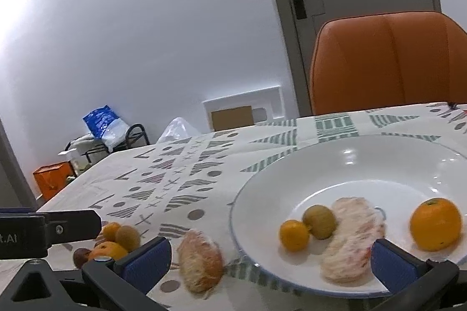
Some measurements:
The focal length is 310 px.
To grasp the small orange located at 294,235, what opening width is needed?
0.9 inches
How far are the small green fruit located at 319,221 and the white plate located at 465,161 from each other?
5.4 inches
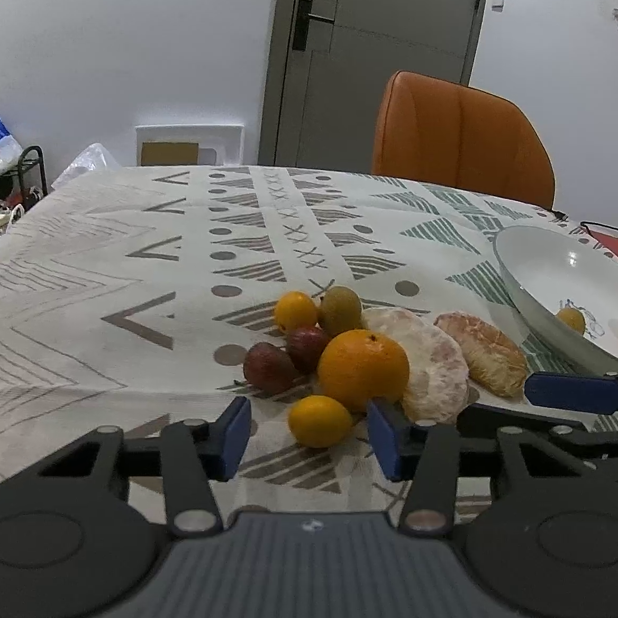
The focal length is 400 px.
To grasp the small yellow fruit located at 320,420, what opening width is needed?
1.0 inches
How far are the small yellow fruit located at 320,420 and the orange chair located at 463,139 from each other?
30.6 inches
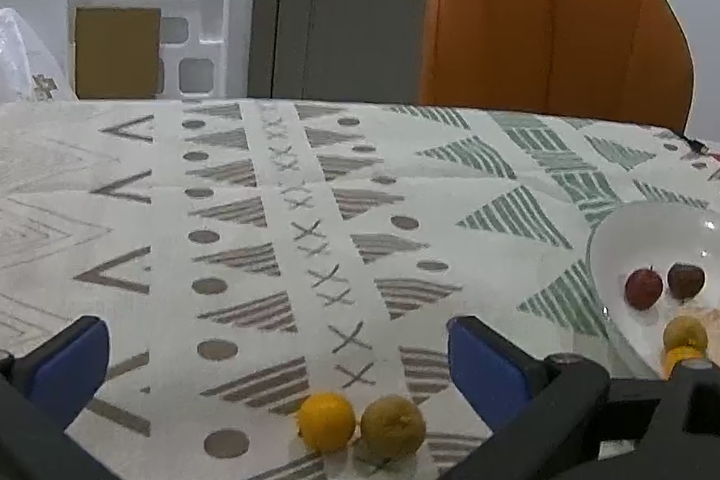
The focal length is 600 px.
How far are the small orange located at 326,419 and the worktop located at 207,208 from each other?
6.9 inches
